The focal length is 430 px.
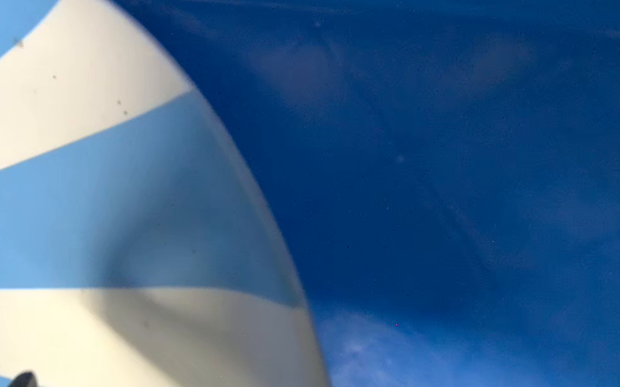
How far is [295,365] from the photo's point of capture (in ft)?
0.257

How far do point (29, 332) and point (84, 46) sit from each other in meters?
0.092

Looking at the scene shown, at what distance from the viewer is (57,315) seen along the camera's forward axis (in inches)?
4.62

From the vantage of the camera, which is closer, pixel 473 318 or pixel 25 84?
pixel 25 84

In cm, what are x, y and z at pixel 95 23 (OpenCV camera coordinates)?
(-4.6, -3.5, 8.4)

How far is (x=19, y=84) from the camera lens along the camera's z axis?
0.097m

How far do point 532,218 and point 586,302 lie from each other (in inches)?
0.75

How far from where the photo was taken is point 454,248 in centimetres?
11.8

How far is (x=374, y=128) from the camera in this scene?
0.114 meters

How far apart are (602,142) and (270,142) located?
67mm

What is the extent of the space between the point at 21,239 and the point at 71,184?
0.108ft

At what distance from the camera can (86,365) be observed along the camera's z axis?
116 millimetres

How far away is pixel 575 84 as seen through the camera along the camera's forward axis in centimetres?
10.8

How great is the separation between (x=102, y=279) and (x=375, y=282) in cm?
7.2

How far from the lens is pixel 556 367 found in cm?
12.0

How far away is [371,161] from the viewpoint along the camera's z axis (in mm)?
116

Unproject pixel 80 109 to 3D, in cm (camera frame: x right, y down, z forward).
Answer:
(-5.5, -1.9, 9.4)

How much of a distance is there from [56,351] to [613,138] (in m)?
0.146

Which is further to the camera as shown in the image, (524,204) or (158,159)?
(524,204)

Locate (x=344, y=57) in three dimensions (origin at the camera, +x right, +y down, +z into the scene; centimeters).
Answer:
(0.8, -3.1, 11.1)
